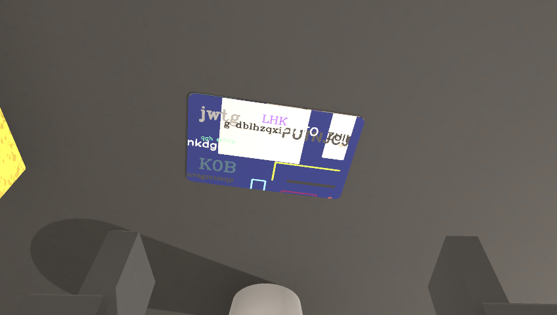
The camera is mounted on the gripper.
hand lined up w/ the card to within 0.01 meters? True or false? false
Check whether pixel (41, 144) lies right of the TCP. True or false? false
Pixel (531, 240) sideways from the fingers: how far, in m? Just the number. Use signs: + is right. +0.149
How far left or right of the fingertips is pixel (416, 297), in m? Just the number. Count right as positive. +0.090
How far forward along the gripper's pointing direction does the card sit relative to the gripper's fingertips, in m? Just the number. 0.092
